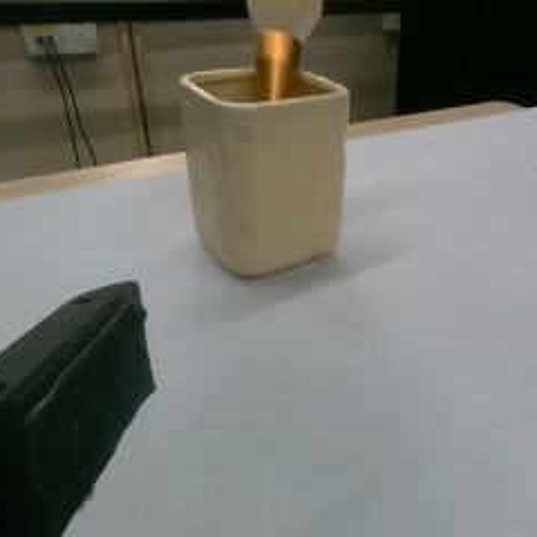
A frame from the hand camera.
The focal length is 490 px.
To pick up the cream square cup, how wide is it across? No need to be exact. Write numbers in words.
nine centimetres
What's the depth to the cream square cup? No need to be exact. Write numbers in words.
twenty-five centimetres
